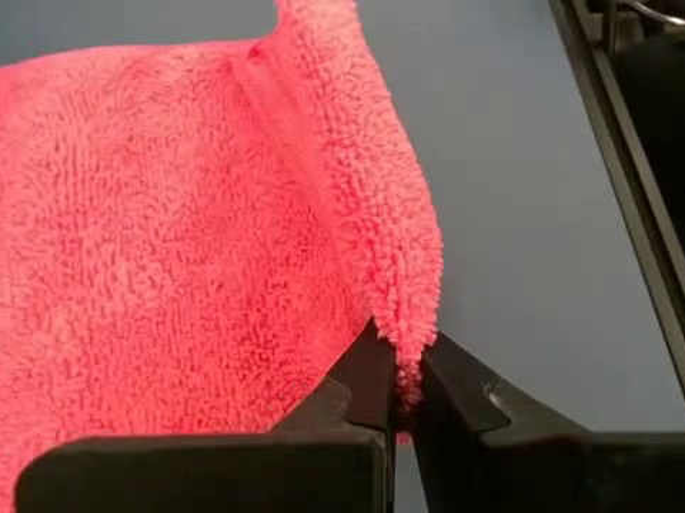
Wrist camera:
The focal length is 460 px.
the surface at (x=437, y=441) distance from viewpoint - 7.6 centimeters
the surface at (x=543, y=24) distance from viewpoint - 21.2 centimeters
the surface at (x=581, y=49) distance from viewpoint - 20.7 centimeters
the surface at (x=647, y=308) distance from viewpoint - 16.4 centimeters
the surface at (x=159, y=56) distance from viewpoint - 17.7 centimeters
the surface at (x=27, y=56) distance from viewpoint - 19.3 centimeters
